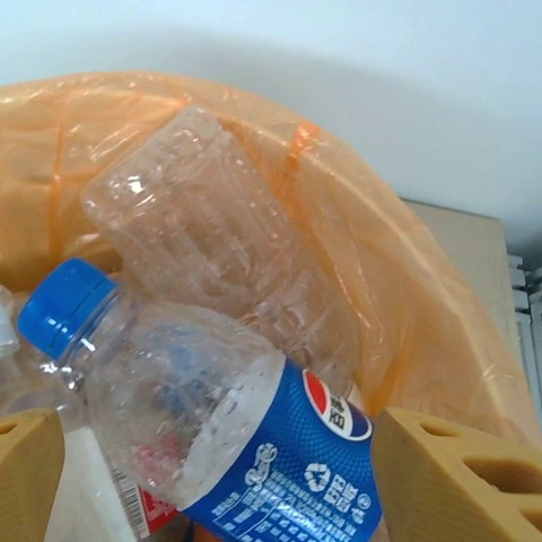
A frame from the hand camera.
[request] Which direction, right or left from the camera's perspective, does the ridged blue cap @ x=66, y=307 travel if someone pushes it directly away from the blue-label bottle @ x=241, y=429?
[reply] Left
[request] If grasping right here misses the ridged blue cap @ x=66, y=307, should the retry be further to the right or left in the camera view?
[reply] Left
